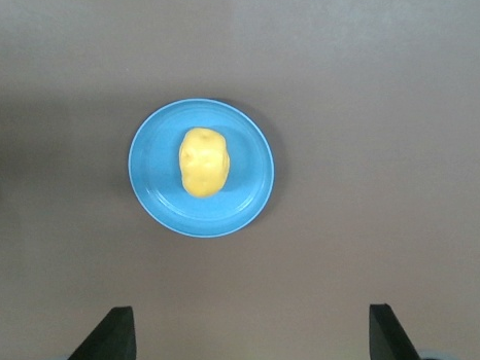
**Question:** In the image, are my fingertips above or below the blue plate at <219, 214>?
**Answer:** below

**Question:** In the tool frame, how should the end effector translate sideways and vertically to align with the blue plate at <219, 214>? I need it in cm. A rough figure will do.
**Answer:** 7 centimeters to the left, 6 centimeters down

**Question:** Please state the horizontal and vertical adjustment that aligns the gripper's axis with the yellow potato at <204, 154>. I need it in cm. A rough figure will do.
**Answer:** 8 centimeters to the left, 4 centimeters up

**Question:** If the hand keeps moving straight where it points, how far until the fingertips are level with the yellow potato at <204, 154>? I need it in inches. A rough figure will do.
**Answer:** about 14 inches

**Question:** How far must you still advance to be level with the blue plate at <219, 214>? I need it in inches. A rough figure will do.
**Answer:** about 16 inches

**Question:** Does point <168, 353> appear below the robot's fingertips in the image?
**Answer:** yes

